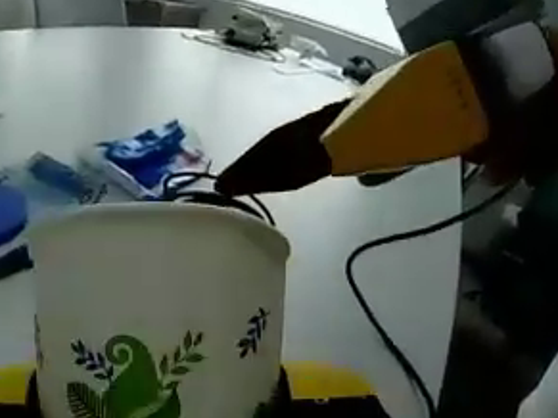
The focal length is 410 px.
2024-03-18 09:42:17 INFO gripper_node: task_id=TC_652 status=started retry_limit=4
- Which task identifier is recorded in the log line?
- TC_652
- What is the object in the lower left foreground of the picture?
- It is a white paper cup or tub decorated with a leaf pattern.
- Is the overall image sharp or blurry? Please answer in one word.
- Blurry
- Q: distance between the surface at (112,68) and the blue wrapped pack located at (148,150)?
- The distance from the surface at (112,68) to the blue wrapped pack located at (148,150) is 45.0 centimeters.
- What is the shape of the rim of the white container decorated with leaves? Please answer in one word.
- Round
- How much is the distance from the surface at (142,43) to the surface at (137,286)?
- distance from the surface at (142,43) to the surface at (137,286) is roughly 113.2 centimeters
